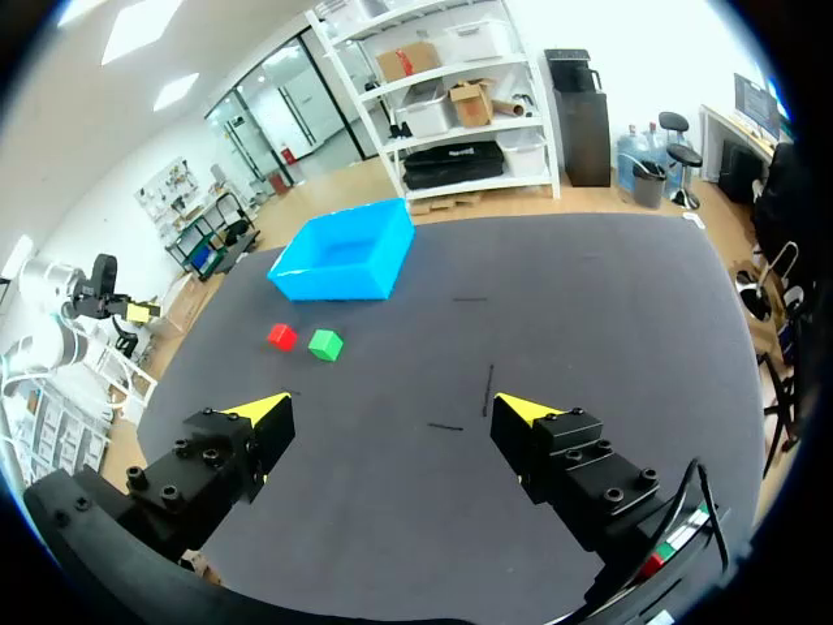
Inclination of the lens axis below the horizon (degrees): 47
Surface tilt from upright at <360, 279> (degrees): 2
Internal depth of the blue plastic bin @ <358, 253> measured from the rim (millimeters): 71
